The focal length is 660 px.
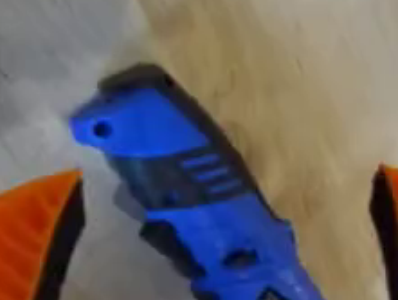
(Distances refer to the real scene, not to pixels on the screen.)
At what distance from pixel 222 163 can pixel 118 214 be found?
6.3 cm

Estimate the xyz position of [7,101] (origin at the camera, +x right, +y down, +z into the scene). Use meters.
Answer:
(-0.073, -0.018, 0.254)

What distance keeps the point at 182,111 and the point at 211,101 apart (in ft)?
0.200

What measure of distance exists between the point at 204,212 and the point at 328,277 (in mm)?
138

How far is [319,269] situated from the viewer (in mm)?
359

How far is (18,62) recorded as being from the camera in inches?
9.95

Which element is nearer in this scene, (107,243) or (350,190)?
(107,243)

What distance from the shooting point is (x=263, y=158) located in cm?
32.3

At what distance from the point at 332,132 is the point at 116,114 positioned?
0.473 ft

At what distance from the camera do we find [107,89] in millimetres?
260

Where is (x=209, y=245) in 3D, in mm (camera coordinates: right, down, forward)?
(4, 37, 259)

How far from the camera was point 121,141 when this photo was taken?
0.242 metres

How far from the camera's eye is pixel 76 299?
286 mm

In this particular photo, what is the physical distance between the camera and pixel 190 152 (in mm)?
245

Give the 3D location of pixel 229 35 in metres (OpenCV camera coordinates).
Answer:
(0.014, -0.052, 0.298)

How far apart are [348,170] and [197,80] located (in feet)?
0.359

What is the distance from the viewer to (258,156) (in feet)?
1.053

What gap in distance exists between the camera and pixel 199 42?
0.955ft

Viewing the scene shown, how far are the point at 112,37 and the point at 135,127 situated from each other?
0.050 meters
